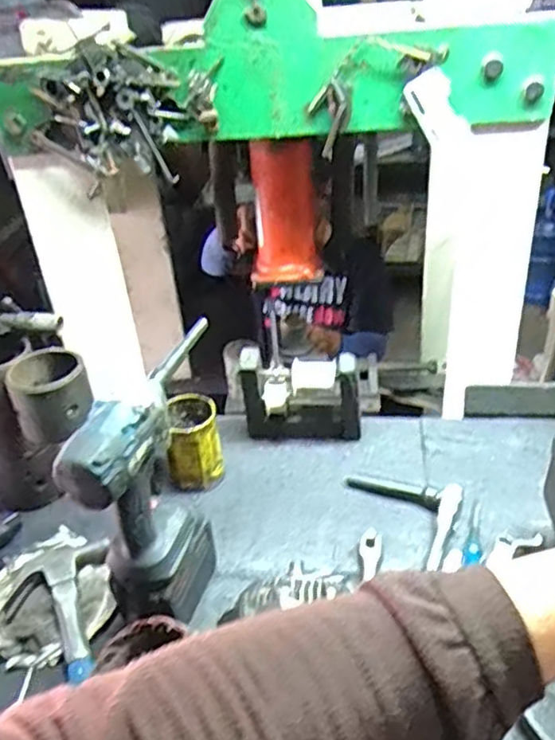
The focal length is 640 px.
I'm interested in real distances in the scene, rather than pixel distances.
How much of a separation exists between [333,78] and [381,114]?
0.083m

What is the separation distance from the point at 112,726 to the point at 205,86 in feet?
2.517

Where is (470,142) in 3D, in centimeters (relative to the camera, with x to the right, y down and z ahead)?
(25.5, -29.9, 83.6)

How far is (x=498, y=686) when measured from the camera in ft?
0.849

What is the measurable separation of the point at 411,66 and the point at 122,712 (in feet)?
2.547

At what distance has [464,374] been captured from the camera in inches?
41.09

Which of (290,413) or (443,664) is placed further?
(290,413)

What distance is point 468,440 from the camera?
0.897 metres

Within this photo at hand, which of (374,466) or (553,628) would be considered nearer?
(553,628)

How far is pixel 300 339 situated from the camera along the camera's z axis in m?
1.269

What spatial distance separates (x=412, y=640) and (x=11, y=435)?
641 millimetres

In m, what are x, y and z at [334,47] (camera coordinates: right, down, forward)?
(0.070, -0.392, 0.768)

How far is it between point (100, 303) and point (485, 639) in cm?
85.1

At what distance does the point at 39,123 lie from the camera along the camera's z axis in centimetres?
88.3

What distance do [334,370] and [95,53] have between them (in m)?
0.522

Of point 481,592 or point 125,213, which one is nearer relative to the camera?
point 481,592

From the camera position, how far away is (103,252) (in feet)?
3.190

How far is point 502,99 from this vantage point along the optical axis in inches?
31.25

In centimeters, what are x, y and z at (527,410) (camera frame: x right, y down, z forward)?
(34.9, 5.7, 89.5)

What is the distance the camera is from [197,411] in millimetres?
847

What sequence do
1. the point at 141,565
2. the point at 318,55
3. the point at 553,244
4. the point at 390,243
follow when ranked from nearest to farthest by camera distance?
the point at 141,565 < the point at 318,55 < the point at 553,244 < the point at 390,243

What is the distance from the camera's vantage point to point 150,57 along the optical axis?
821mm

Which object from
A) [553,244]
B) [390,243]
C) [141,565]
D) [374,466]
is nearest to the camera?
[141,565]
